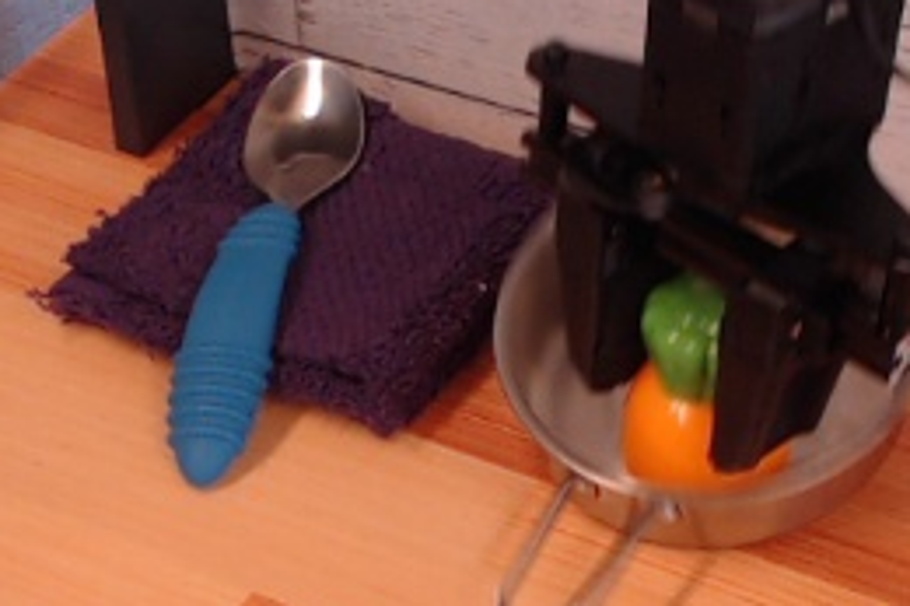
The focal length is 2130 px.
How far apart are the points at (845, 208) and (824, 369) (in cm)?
4.7
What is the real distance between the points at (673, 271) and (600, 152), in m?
0.038
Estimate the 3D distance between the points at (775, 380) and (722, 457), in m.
0.030
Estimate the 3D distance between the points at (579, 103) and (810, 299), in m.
0.064
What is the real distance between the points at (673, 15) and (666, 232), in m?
0.053
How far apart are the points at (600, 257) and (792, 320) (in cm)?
5.0
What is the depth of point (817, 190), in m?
0.407
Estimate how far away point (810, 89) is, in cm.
40.3
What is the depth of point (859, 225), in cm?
39.9
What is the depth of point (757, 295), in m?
0.410
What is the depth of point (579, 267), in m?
0.444
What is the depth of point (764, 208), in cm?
40.3
